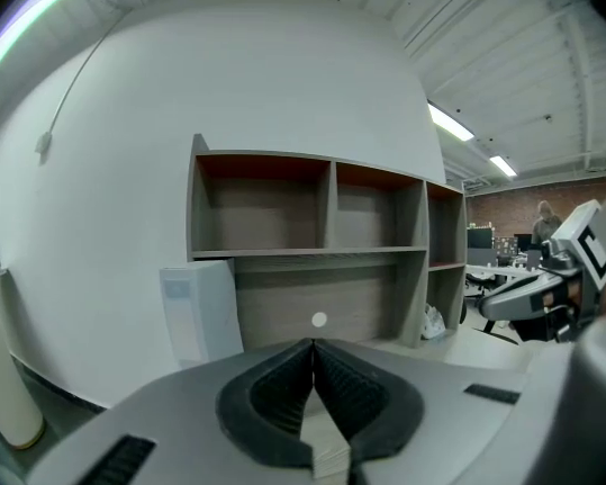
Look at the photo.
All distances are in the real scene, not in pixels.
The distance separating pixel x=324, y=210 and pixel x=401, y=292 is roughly 40.6 centimeters.
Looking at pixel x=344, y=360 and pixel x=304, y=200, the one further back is pixel x=304, y=200.
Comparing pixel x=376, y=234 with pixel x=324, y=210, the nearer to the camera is pixel x=324, y=210.
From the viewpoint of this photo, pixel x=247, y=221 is 45.8 centimeters away.
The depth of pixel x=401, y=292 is 53.6 centimeters.
